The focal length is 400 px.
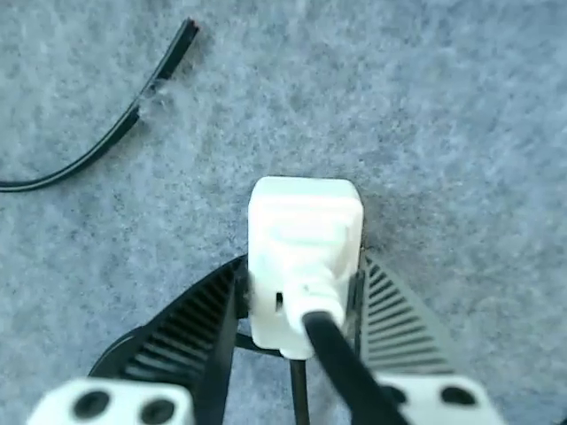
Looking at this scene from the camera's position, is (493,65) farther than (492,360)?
No

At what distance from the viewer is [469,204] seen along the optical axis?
0.364 ft

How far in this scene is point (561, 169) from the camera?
10.3 cm

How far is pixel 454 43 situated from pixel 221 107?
0.06 m

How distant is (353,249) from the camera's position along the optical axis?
0.347 feet

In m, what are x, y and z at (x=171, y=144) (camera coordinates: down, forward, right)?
(-0.021, 0.122, -0.034)

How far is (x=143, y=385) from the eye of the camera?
0.253ft

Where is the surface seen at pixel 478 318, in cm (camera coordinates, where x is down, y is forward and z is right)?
(3.2, 12.3, 6.0)

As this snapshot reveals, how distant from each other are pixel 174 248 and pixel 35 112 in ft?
0.20

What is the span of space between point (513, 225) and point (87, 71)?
0.13m

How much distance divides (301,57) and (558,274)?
0.09m

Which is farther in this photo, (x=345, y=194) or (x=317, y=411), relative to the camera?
(x=317, y=411)

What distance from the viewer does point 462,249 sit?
0.382ft

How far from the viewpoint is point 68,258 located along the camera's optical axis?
147mm

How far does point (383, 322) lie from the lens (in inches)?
3.70

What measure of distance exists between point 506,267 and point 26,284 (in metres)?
0.17

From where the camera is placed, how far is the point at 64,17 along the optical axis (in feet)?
0.37

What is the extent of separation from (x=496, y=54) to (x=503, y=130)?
0.02m

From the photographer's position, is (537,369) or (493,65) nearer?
(493,65)

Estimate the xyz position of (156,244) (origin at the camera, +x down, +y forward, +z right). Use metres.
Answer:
(0.010, 0.137, -0.043)

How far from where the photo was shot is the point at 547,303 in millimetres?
117
